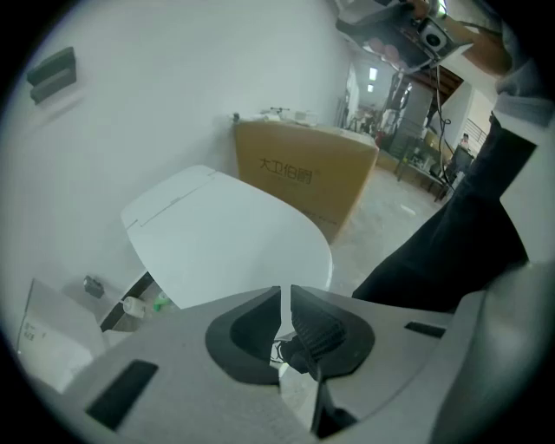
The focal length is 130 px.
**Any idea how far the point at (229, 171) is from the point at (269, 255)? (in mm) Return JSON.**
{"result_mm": 786}

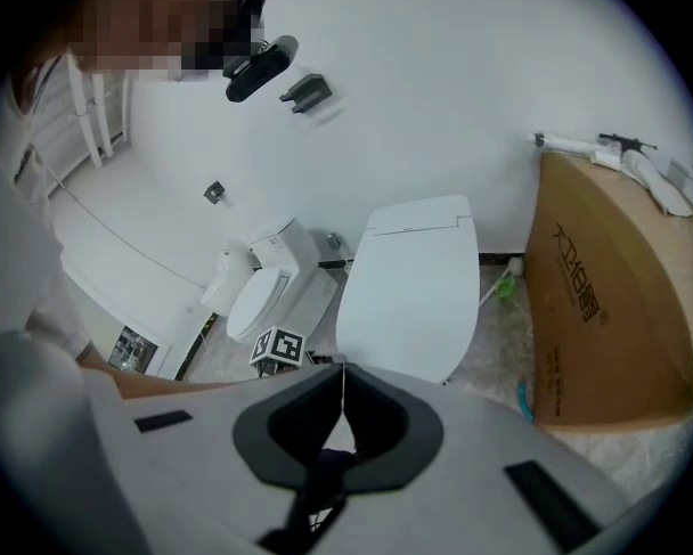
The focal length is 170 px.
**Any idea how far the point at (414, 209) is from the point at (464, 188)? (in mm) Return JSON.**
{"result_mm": 263}

